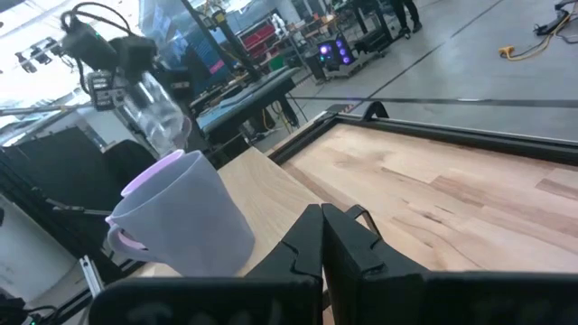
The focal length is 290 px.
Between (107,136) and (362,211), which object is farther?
(107,136)

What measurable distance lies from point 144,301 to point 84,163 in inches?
133.04

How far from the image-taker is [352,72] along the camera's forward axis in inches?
182.12

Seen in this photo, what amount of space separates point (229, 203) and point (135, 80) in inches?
15.06

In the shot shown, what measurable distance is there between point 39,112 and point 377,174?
472.3 cm

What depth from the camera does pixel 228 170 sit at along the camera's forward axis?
506 mm

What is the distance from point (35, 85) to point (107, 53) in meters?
4.40

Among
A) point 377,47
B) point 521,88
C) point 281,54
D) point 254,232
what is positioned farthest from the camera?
point 281,54

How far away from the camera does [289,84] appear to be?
1222 millimetres

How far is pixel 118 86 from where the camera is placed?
0.50 meters

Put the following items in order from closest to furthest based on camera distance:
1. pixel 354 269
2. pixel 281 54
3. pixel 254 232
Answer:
pixel 354 269
pixel 254 232
pixel 281 54

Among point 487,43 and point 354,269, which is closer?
point 354,269

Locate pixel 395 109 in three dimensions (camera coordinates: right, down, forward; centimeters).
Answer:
(101.8, -53.0, 285.0)

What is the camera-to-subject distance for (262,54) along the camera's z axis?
16.121 ft

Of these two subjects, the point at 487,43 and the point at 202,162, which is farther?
the point at 487,43

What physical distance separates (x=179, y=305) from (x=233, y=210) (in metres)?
0.22

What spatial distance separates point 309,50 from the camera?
16.225 ft

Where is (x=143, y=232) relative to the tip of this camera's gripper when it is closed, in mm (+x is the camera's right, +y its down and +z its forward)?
(-118, 31, 103)

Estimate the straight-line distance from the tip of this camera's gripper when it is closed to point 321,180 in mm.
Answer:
508

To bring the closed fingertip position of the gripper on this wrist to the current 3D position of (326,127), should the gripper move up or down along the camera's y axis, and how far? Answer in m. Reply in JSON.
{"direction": "up", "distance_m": 0.124}

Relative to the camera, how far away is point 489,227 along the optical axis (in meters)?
0.33

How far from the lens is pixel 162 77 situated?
54.0 cm

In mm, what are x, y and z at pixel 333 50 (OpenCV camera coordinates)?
(686, -1803, 4630)

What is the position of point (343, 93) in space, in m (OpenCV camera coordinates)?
(0.740, -0.982, 4.075)

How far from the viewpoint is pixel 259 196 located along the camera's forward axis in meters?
0.35

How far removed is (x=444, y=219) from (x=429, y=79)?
10.012ft

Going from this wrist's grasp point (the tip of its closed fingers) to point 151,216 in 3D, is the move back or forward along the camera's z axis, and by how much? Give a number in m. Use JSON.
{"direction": "forward", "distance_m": 0.098}
